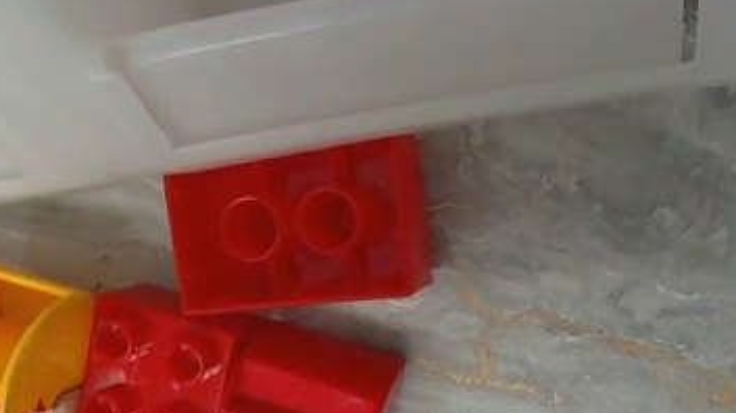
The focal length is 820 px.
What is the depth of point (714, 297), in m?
0.168
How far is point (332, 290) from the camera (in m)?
0.157
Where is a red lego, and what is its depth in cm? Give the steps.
Location: (311, 226)
Opposite edges: (174, 244), (426, 213)
Size in pixels = sqrt((426 - 174)**2 + (244 - 213)**2) = 254 px
True size ~ 5.0 cm
Distance from the camera = focal length * true size / size in pixels = 820 * 5.0 / 254 = 16.1 cm
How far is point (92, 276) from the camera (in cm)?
19.0
